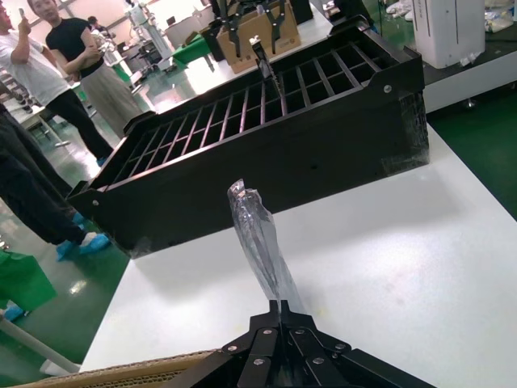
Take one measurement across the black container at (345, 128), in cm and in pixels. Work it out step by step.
Real size ≈ 54.9 cm
Edges: (70, 196), (422, 81)
Size in the image = √((422 − 70)² + (196 − 81)²) = 370 px
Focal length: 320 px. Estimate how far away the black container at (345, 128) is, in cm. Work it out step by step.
Depth = focal length × real size ÷ size in the image = 320 × 54.9 ÷ 370 = 47.5 cm
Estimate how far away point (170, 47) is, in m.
6.323
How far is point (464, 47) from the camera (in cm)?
147.2
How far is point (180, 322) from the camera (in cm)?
44.4
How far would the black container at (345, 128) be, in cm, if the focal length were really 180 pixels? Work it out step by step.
Depth = focal length × real size ÷ size in the image = 180 × 54.9 ÷ 370 = 26.7 cm
